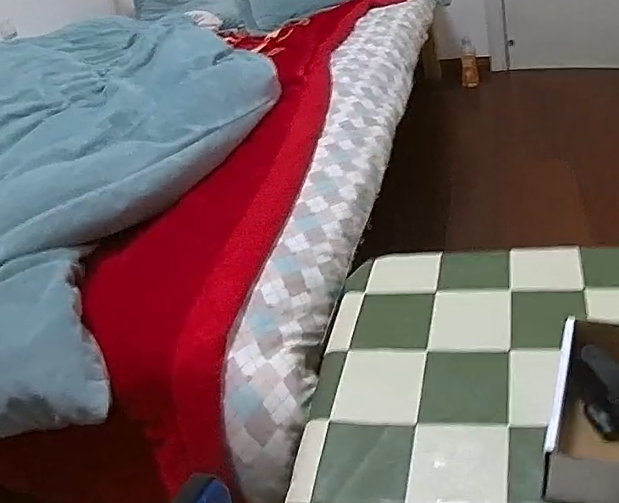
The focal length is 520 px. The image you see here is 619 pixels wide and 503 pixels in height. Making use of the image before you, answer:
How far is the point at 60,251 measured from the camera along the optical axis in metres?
0.57

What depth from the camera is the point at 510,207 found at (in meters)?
1.30

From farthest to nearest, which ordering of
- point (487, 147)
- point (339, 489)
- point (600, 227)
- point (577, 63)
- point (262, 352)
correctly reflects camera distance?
point (577, 63) → point (487, 147) → point (600, 227) → point (262, 352) → point (339, 489)

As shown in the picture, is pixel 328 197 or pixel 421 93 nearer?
pixel 328 197

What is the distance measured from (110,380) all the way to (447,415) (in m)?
0.33

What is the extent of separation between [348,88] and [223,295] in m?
0.60

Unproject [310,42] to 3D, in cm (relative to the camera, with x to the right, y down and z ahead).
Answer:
(-2.2, -54.4, 128.8)

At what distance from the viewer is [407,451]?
0.37 meters

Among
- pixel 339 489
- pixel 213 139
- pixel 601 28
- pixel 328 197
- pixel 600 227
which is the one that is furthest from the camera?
pixel 601 28

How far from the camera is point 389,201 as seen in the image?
1472 millimetres

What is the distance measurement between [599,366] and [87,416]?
0.45 meters

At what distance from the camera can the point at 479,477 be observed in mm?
336

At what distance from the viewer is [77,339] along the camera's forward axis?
47.3 cm

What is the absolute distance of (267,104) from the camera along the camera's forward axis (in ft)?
2.93

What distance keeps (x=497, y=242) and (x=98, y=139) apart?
91.4 cm

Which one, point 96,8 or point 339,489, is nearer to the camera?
point 339,489

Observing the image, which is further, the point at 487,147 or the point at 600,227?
the point at 487,147

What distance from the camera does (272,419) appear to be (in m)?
0.46

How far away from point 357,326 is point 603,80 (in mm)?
1982

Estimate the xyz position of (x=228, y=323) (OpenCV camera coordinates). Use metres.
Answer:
(-0.079, 0.066, 0.494)

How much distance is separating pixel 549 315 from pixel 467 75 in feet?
6.08

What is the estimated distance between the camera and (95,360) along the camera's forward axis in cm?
47.9

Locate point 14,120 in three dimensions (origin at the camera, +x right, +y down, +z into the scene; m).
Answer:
(-0.539, -0.245, 0.805)
